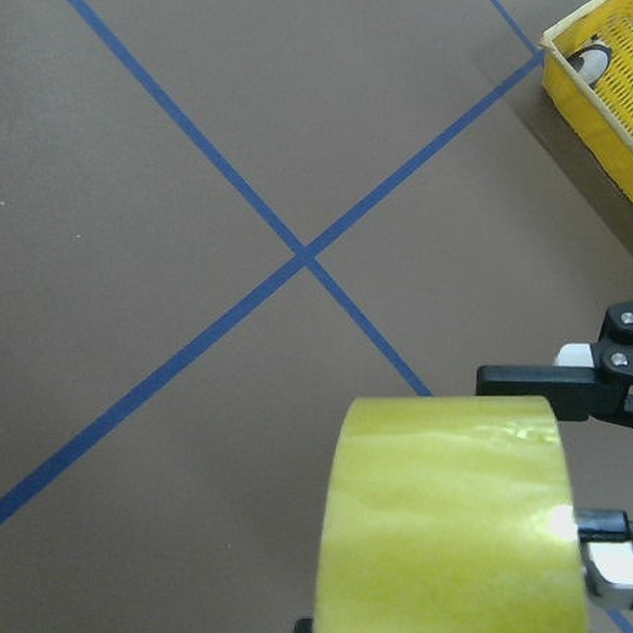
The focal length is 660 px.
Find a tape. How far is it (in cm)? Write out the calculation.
Pixel: (450, 529)
Opposite edges: (326, 515), (572, 515)
Size in the image = 572 - 326 = 246 px
True size ≈ 5.4 cm
Depth = focal length · true size / size in the image = 660 · 5.4 / 246 = 14.5 cm
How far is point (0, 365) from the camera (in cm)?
35.5
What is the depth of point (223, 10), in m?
0.510
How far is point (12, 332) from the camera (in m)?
0.363
